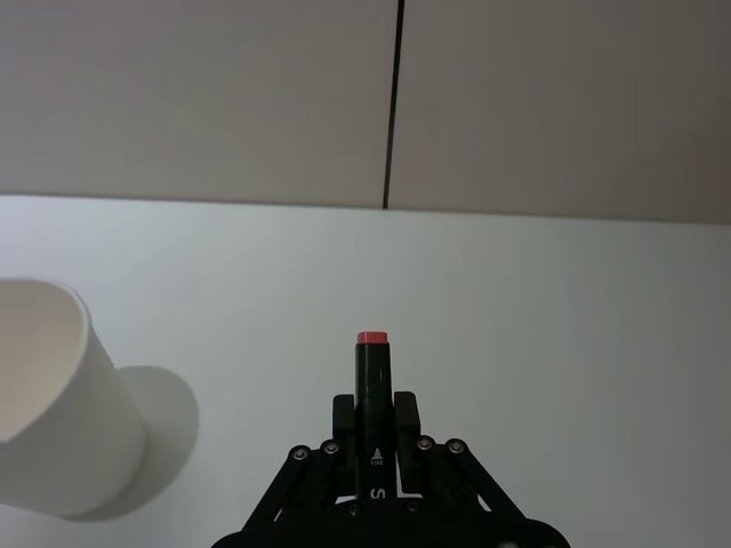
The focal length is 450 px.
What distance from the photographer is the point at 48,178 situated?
0.46 m

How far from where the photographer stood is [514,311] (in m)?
0.41

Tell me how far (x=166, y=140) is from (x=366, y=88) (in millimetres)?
198

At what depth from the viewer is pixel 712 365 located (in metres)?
0.38

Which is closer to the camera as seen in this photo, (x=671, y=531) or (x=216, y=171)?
(x=671, y=531)

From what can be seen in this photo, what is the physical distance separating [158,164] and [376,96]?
228 mm

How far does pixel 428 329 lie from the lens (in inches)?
15.64

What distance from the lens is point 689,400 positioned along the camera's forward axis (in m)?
0.36

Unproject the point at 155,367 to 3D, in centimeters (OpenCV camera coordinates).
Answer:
(-16.6, 7.3, 35.1)

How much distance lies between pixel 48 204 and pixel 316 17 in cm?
33.0

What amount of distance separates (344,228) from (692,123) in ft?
1.10

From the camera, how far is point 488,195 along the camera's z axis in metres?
0.47

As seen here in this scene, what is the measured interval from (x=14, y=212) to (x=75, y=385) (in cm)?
34.9

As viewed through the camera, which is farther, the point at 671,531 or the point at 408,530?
the point at 671,531

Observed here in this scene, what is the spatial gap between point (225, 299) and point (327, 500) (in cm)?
29.3

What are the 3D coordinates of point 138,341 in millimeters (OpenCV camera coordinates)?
(-186, 55, 363)

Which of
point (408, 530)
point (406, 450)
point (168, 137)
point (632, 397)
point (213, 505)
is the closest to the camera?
point (408, 530)

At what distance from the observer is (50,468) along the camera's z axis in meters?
0.22

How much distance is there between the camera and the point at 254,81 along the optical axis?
38.2cm

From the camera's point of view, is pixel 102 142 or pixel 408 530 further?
pixel 102 142

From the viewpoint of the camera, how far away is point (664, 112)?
0.40m

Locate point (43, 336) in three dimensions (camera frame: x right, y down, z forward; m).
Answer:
(-0.183, 0.035, 0.251)

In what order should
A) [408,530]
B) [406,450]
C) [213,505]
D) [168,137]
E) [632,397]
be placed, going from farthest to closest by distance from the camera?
1. [168,137]
2. [632,397]
3. [213,505]
4. [406,450]
5. [408,530]
